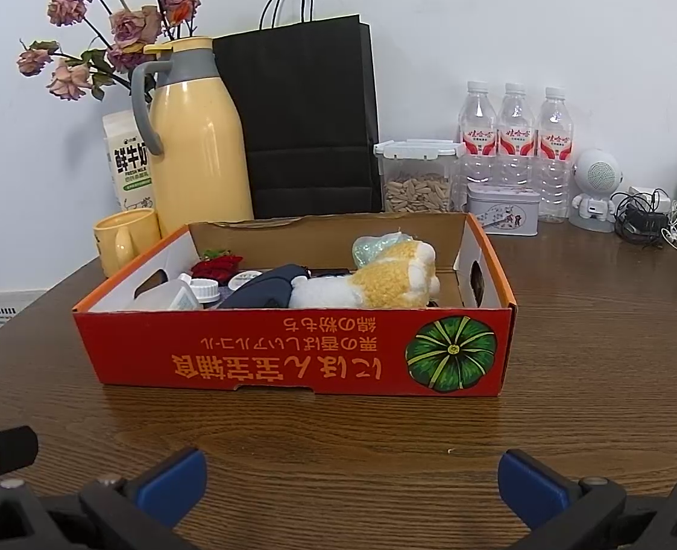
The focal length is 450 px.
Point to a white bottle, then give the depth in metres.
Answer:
(184, 297), 0.371 metres

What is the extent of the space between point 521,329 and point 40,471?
415 millimetres

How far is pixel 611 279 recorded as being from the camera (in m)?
0.473

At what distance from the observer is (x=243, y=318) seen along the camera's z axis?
0.950ft

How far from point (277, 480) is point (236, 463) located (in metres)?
0.032

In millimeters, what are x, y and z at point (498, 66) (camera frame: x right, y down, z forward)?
(257, -357, 658)

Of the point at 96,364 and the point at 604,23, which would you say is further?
the point at 604,23

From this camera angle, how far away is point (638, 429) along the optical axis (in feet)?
0.799

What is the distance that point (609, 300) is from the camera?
425 millimetres

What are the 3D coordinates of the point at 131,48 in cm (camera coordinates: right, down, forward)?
(-30.4, -34.7, 55.5)

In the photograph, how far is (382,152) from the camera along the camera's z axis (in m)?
0.628

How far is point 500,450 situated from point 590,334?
18.3 cm

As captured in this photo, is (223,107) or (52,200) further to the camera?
(52,200)

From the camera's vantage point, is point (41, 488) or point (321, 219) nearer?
point (41, 488)

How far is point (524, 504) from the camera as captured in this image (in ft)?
0.339

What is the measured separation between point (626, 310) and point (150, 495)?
1.529 ft

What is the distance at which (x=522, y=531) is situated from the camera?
0.189m

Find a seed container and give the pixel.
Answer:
(417, 183)

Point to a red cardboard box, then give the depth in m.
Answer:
[292,359], 0.301 m

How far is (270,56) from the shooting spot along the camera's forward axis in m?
0.635

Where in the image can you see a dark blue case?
(263, 287)
